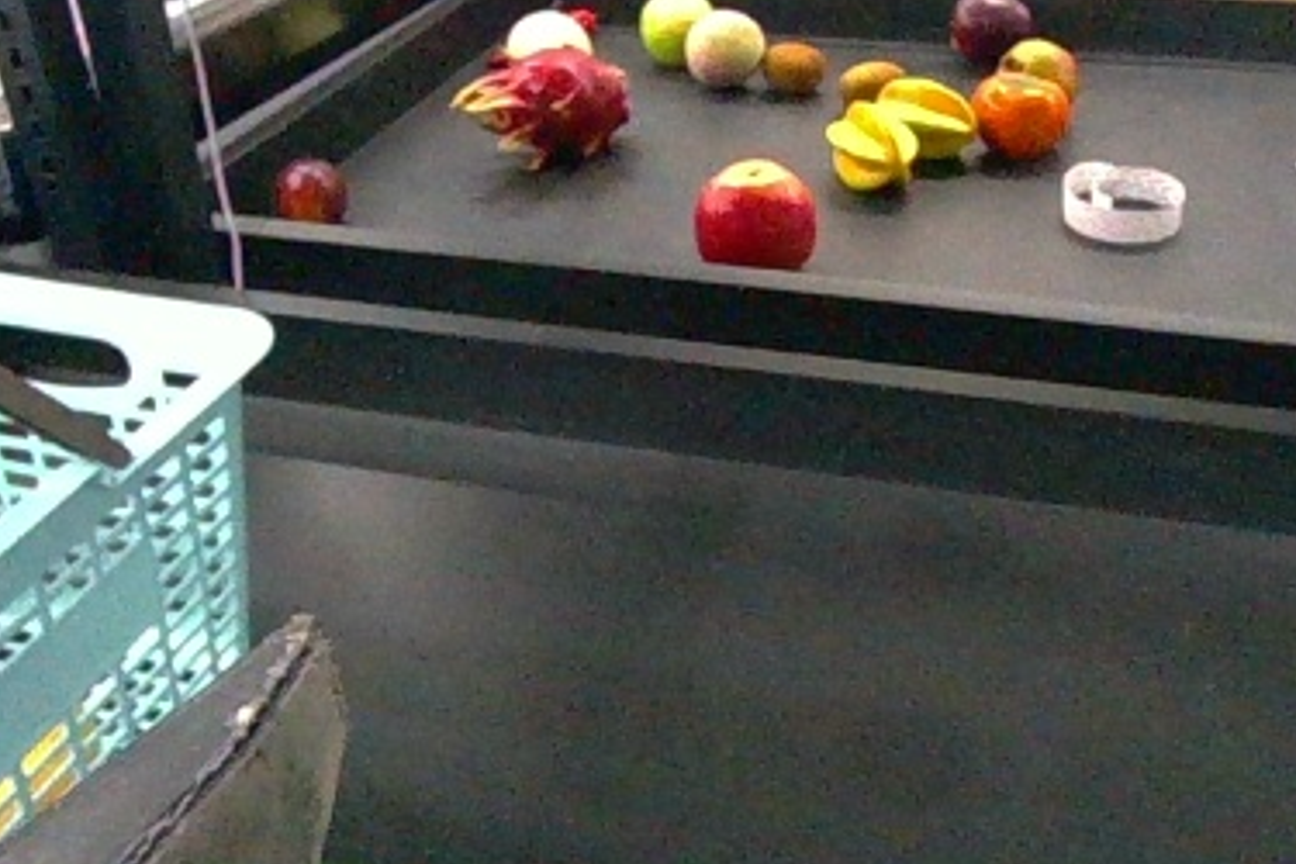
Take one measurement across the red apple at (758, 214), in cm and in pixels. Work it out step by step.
Actual span ≈ 9.4 cm
Opposite edges: (696, 214), (817, 214)
Span in pixels = 817 − 696 = 121 px
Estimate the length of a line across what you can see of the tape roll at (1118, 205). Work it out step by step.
Actual span ≈ 9.5 cm
Opposite edges: (1066, 203), (1183, 203)
Span in pixels = 1183 − 1066 = 117 px
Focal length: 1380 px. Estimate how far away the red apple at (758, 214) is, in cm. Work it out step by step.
Depth = focal length × actual span / span in pixels = 1380 × 9.4 / 121 = 107.2 cm
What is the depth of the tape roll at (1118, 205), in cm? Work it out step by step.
Depth = focal length × actual span / span in pixels = 1380 × 9.5 / 117 = 112.1 cm
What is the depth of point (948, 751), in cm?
64.6
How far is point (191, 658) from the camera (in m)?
0.581
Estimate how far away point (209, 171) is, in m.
1.065
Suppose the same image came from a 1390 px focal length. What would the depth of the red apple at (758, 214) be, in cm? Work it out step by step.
Depth = focal length × actual span / span in pixels = 1390 × 9.4 / 121 = 108.0 cm
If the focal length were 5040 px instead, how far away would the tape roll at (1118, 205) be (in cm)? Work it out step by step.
Depth = focal length × actual span / span in pixels = 5040 × 9.5 / 117 = 409.2 cm
